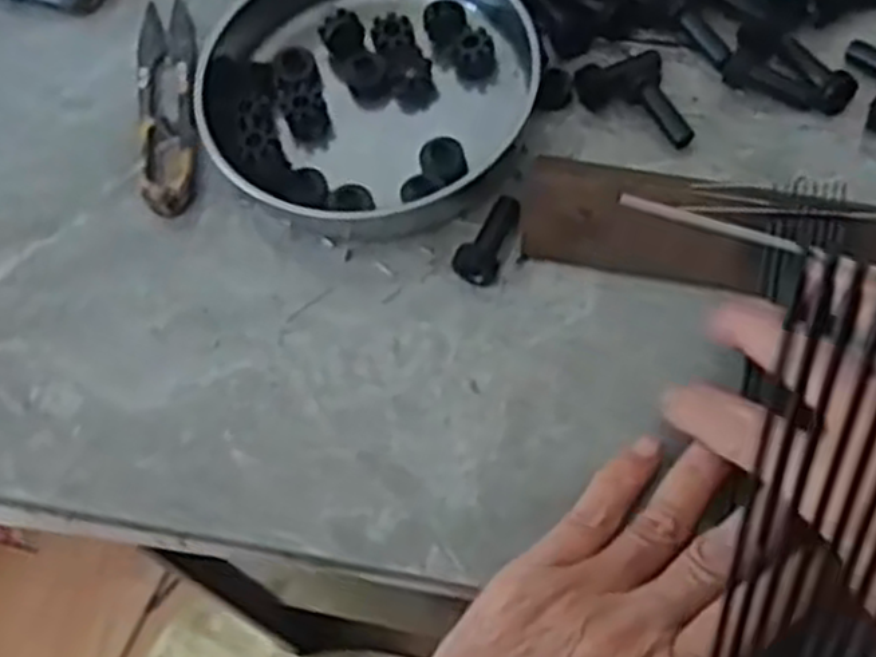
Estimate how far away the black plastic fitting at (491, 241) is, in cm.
41.6
